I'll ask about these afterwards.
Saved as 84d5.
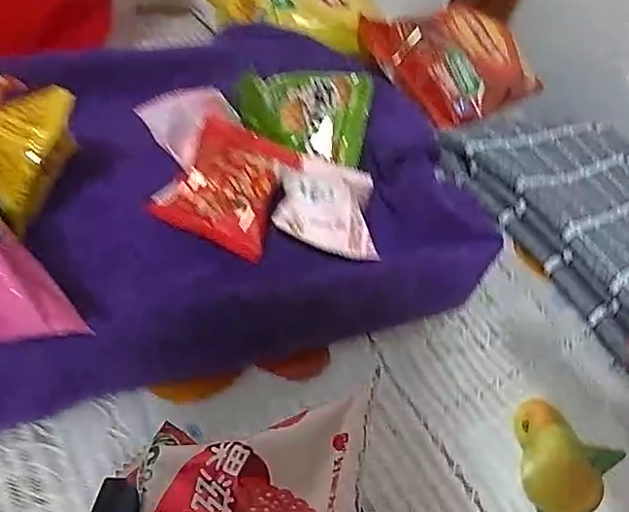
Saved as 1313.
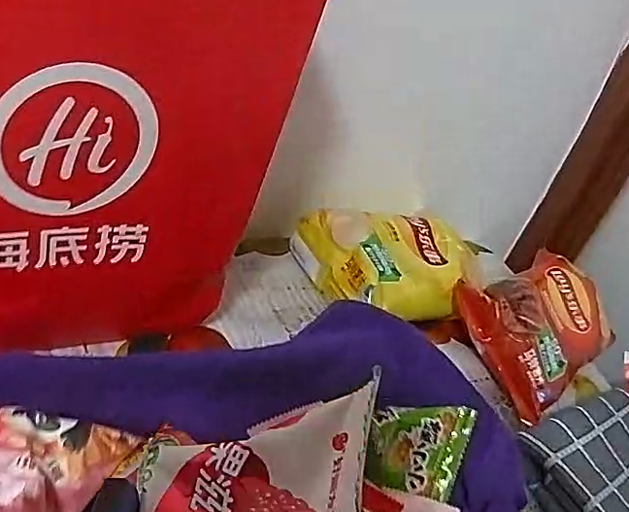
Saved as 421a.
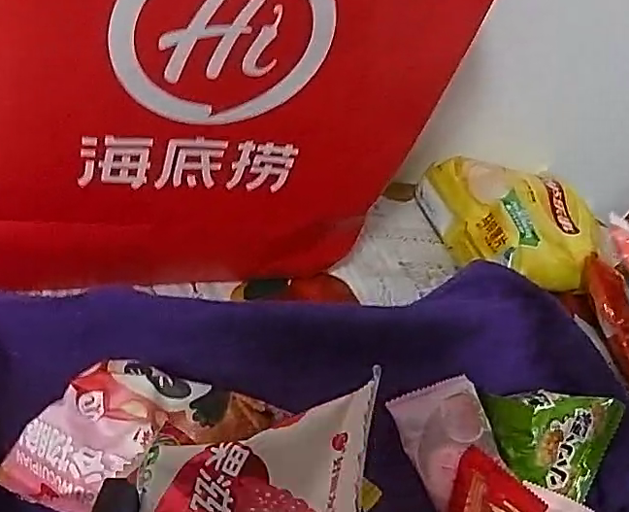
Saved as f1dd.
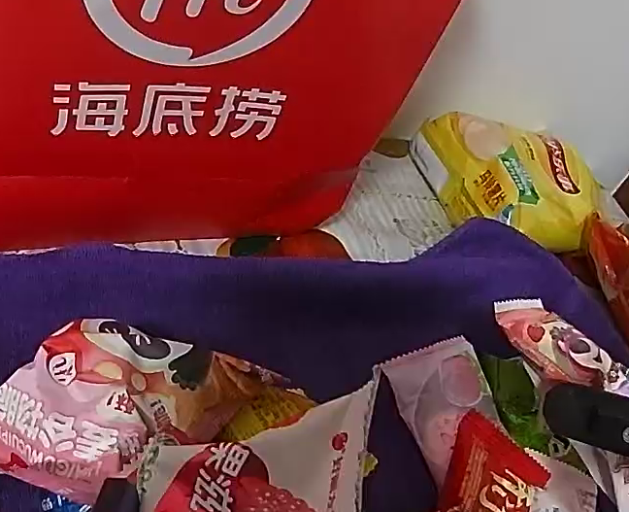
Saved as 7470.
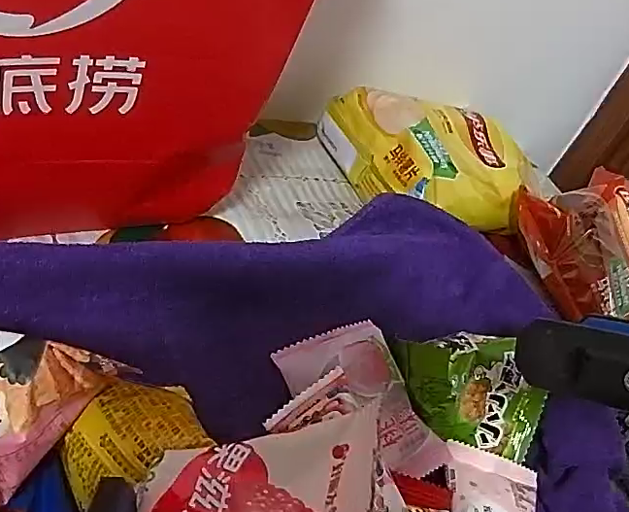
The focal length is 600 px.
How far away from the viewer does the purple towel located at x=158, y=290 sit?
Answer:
The camera is 239 mm from the purple towel located at x=158, y=290.
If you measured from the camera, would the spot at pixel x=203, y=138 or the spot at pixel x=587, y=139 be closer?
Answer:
Looks like the spot at pixel x=203, y=138.
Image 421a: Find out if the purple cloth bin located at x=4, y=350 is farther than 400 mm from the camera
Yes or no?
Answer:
No.
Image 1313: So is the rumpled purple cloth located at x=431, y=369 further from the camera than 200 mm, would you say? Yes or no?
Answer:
Yes.
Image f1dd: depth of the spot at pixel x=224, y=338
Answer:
The depth is 259 mm.
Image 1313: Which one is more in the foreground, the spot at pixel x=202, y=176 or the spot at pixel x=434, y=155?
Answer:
The spot at pixel x=202, y=176 sits closer.
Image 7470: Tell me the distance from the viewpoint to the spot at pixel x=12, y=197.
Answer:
The spot at pixel x=12, y=197 sits about 235 mm away.
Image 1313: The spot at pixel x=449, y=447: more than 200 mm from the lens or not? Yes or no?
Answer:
Yes.
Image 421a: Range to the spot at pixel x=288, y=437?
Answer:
The spot at pixel x=288, y=437 sits about 104 mm away.
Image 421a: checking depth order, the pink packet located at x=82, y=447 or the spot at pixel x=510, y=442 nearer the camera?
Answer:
The pink packet located at x=82, y=447 sits closer.
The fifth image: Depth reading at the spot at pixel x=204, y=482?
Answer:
The spot at pixel x=204, y=482 sits about 100 mm away.
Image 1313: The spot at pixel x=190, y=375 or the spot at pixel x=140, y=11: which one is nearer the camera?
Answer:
I'd say the spot at pixel x=140, y=11.
